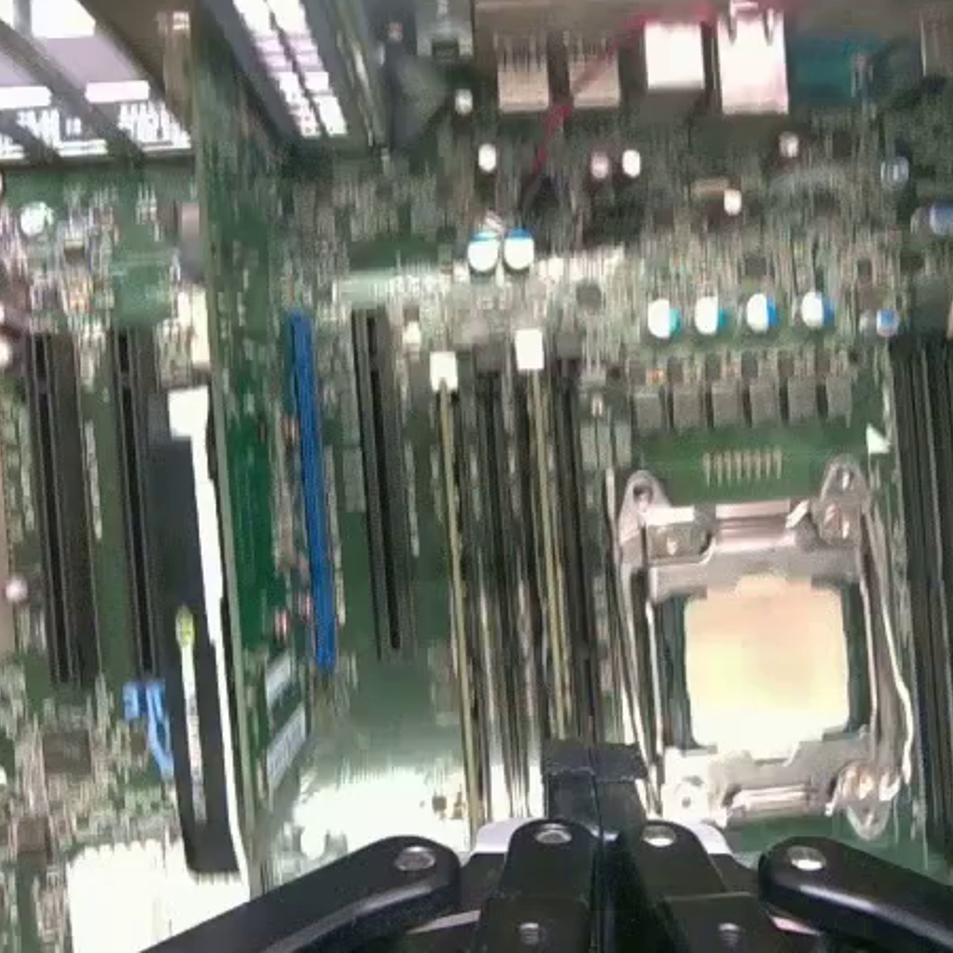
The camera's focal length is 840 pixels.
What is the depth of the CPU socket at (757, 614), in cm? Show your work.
True size ≈ 8.4 cm
Endpoints: (750, 502), (770, 817)
Size in the image = √((770 − 750)² + (817 − 502)²) = 316 px
Distance = focal length × true size ÷ size in the image = 840 × 8.4 ÷ 316 = 22.3 cm
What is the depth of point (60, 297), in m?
0.21
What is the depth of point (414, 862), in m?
0.11
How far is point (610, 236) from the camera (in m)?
0.23
